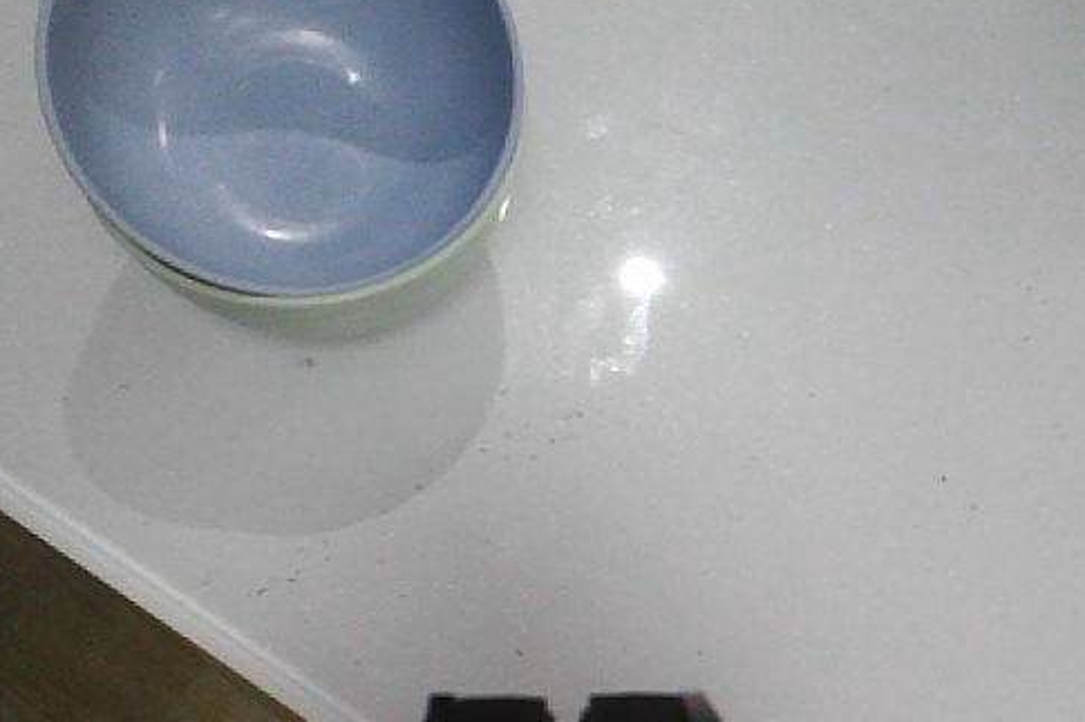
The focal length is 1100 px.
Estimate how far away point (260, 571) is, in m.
0.34
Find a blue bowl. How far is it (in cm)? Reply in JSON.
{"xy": [282, 133], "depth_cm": 38.0}
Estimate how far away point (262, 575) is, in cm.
33.8
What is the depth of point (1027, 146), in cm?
40.6
